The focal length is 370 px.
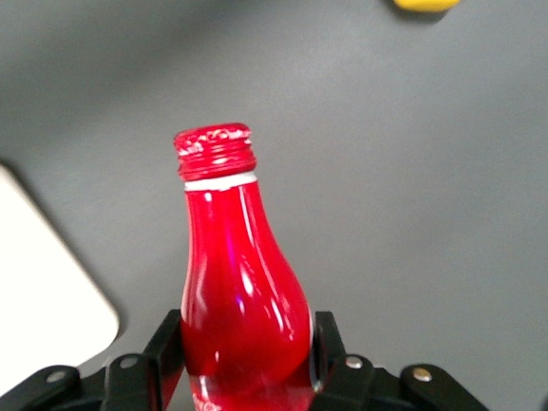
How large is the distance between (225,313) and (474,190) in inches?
15.99

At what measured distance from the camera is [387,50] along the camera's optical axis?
0.40 m

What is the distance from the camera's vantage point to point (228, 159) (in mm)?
118

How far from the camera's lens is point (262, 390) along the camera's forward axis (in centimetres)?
12.3

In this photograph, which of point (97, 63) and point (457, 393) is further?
point (97, 63)

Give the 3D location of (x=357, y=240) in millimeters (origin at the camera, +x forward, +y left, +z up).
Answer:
(437, -99, -42)

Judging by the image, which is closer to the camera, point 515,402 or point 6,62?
point 6,62

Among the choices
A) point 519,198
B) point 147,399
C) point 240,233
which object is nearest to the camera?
point 147,399

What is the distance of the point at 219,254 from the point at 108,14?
0.37 meters

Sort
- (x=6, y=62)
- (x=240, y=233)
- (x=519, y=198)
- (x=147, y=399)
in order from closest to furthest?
1. (x=147, y=399)
2. (x=240, y=233)
3. (x=6, y=62)
4. (x=519, y=198)

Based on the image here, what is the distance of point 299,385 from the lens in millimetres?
128

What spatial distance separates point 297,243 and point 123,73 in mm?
270

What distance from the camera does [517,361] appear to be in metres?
0.48

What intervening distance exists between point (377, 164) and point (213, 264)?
1.104 ft

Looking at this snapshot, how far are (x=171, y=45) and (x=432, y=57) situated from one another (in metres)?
0.28

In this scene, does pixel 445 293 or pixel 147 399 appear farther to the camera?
pixel 445 293

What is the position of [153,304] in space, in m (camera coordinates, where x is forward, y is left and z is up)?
(0.432, 0.143, -0.117)

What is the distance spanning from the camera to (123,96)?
15.53 inches

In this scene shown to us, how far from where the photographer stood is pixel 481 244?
1.470 ft

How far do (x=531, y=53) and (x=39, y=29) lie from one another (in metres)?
0.53

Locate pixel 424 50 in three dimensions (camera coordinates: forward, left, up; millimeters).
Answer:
(399, -164, 170)

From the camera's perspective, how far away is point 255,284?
12.2 cm

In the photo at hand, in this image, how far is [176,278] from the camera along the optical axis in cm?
43.0
